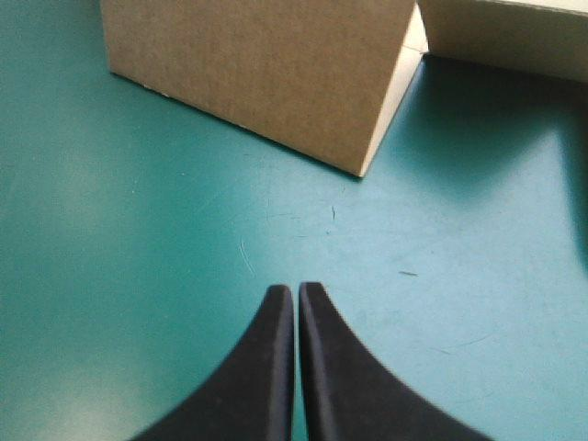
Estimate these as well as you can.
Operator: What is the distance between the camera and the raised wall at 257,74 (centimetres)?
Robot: 25 cm
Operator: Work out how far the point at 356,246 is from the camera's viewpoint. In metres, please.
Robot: 0.25 m
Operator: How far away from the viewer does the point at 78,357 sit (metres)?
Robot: 0.22 m
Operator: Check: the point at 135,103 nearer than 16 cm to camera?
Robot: no
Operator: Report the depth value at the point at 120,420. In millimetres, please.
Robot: 212 mm
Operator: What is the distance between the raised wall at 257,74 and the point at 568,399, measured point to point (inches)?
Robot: 9 in
